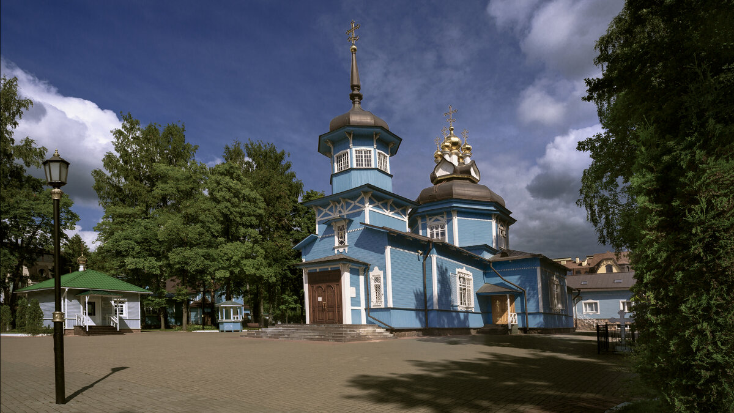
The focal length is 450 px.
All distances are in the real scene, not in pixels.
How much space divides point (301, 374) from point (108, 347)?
9996mm

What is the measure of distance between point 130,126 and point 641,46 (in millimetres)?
36407

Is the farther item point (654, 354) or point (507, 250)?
point (507, 250)

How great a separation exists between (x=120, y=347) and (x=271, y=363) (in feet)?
24.3

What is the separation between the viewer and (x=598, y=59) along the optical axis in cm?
1271

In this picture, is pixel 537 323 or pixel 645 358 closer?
pixel 645 358

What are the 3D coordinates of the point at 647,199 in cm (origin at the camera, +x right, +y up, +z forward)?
(277, 7, 447)

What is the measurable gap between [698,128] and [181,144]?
37.5m

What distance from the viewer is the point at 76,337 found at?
872 inches

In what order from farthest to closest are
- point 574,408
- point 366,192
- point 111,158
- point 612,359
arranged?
point 111,158 → point 366,192 → point 612,359 → point 574,408

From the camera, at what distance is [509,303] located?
28.0 metres

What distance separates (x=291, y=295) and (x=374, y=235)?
50.2ft

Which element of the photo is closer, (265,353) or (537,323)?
(265,353)

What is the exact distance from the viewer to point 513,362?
10930mm

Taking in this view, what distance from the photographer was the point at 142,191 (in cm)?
3397

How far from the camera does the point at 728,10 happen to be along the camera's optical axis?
20.0ft

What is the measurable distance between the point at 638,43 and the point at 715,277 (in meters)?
7.46

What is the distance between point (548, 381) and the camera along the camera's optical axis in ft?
26.5

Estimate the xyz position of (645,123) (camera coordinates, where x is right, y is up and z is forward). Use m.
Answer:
(3.09, 0.92, 5.02)

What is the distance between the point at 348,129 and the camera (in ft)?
80.9

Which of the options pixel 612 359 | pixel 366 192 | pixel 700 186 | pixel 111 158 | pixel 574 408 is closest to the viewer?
pixel 700 186

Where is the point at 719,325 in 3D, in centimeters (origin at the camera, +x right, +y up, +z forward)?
(308, -104, 396)

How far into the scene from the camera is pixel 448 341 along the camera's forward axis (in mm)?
17781
